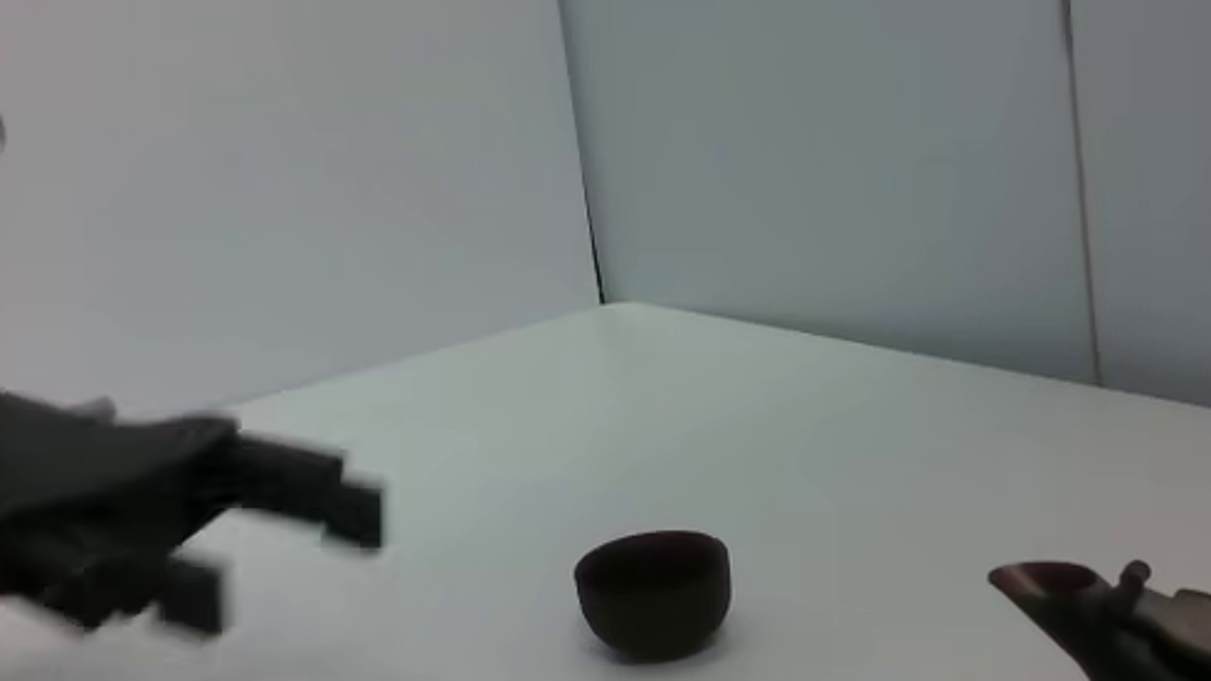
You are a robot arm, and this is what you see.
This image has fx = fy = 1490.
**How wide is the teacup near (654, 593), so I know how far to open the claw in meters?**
approximately 0.049m

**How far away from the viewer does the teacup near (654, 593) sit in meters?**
approximately 0.461m

